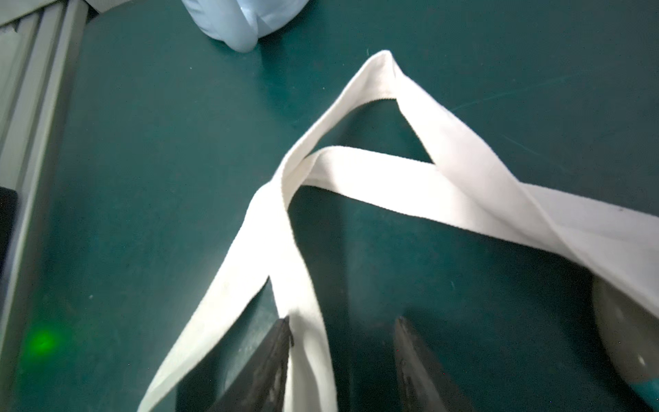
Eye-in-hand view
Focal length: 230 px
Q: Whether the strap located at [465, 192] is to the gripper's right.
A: yes
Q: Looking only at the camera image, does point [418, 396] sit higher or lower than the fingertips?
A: lower
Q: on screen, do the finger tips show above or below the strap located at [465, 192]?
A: below
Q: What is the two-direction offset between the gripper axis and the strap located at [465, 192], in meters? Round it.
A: 0.06 meters right; 0.04 meters up
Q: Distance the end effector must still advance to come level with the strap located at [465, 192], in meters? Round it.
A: 0.04 meters
